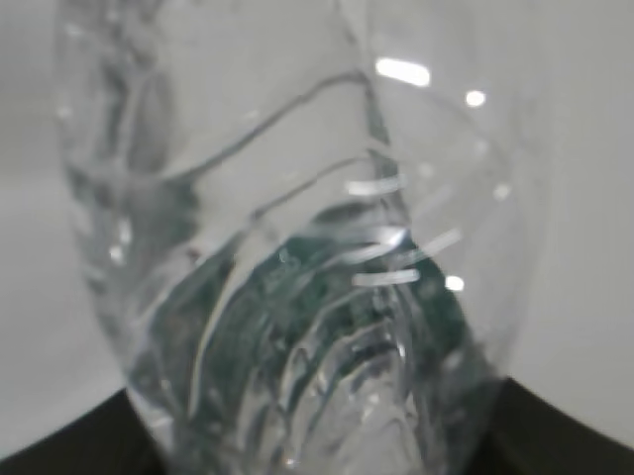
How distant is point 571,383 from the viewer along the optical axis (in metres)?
0.362

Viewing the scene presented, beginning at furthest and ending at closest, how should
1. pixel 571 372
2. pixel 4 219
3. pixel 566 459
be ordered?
pixel 571 372 > pixel 4 219 > pixel 566 459

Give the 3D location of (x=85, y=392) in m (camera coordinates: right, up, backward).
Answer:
(-0.108, -0.080, -0.227)

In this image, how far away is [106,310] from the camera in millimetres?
236

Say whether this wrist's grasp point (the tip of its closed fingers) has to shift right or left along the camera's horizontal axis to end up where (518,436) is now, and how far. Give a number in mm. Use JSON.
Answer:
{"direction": "right", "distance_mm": 28}

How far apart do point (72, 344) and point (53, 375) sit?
14mm

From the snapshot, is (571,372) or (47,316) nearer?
(47,316)

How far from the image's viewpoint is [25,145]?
0.671 ft

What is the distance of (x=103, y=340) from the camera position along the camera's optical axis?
23.5cm

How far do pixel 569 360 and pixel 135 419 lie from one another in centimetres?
36.3

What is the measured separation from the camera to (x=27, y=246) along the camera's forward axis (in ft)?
0.674

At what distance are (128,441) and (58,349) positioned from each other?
0.177 m

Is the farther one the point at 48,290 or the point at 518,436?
the point at 48,290

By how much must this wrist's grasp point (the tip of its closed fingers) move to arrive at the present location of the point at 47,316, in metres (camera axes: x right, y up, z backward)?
(-0.117, -0.016, -0.091)

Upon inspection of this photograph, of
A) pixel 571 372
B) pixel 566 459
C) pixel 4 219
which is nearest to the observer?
pixel 566 459

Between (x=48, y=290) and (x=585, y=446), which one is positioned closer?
(x=585, y=446)

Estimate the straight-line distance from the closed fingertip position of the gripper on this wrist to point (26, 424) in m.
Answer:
0.160

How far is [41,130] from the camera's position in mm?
210

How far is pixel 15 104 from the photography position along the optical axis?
0.201 meters

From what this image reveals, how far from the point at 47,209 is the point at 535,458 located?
0.697ft

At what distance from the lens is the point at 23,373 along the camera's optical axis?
20.4 cm

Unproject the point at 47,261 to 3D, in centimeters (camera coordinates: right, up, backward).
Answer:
(-11.8, -1.8, -21.2)

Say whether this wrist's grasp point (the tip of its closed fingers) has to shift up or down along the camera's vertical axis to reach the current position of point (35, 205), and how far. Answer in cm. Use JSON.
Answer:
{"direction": "up", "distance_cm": 3.2}

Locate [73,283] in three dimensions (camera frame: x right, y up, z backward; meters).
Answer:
(-0.112, -0.029, -0.223)

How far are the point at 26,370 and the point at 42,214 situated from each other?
0.216ft

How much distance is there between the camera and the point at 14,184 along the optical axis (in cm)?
20.1

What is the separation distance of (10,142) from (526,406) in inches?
8.26
